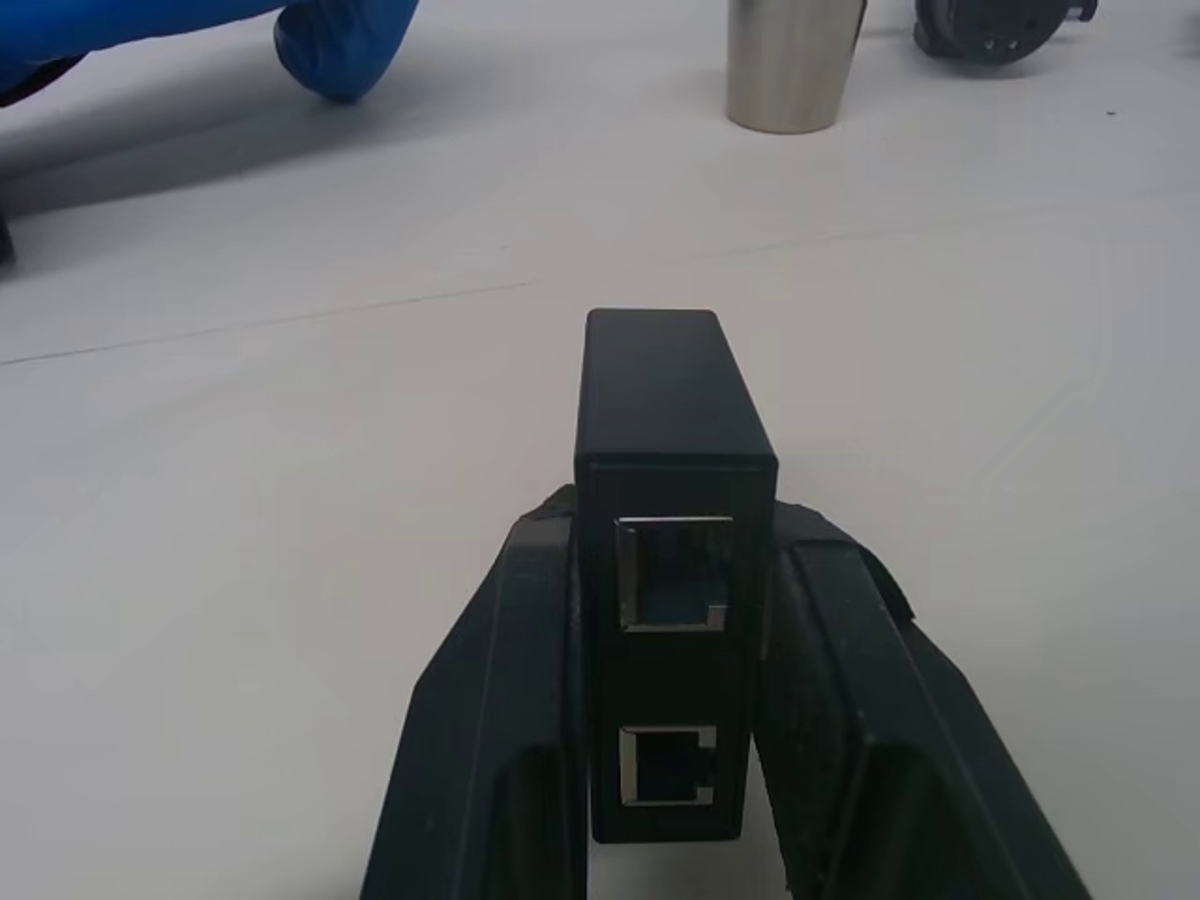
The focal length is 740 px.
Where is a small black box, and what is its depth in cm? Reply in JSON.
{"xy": [677, 467], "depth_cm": 7.2}
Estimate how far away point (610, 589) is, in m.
0.075
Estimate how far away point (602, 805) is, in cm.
8.3
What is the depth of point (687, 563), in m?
0.074
